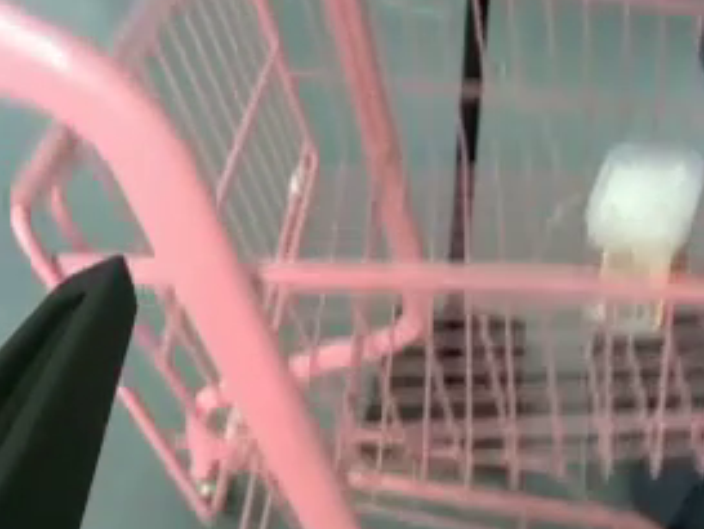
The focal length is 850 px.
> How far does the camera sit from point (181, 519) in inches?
39.9
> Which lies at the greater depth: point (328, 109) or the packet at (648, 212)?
point (328, 109)
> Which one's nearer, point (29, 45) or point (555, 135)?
point (29, 45)
